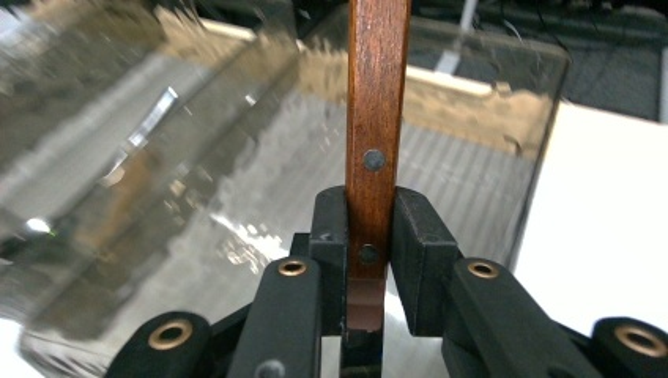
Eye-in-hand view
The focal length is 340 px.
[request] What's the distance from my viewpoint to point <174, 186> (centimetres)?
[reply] about 21.4 cm
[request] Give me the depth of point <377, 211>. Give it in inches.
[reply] about 3.4 in
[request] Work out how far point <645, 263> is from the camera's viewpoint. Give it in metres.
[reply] about 0.198 m
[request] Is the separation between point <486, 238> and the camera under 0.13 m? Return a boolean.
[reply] false
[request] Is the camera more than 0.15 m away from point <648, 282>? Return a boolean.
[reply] true
